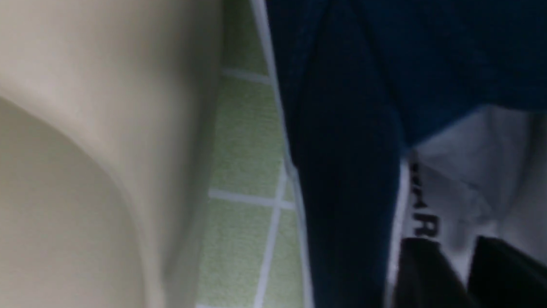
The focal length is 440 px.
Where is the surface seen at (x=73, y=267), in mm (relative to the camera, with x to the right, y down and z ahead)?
(-55, 31, 122)

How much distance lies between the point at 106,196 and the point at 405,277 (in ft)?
0.262

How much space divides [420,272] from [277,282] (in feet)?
0.216

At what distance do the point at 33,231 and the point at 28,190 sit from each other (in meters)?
0.011

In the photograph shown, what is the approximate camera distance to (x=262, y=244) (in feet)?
0.486

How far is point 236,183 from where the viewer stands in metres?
0.144

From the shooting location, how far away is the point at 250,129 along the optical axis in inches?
5.61

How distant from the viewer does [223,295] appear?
0.148m

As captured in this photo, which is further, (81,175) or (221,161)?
(221,161)

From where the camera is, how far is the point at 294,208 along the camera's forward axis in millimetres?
148

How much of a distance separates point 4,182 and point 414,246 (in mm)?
108

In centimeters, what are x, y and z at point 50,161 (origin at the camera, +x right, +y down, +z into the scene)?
(-6.0, 0.2, 11.9)

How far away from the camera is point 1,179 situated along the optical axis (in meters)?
0.118

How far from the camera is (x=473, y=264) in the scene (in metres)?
0.108

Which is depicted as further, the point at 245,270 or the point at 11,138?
the point at 245,270

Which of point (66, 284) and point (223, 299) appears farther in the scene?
point (223, 299)

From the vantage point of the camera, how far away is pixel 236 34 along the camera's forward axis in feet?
0.451

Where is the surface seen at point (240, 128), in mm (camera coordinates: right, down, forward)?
(-11, -8, 142)

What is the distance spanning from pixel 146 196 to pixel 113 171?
0.036ft

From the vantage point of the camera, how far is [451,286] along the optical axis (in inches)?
3.58

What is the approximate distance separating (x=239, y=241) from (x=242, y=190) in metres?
0.018
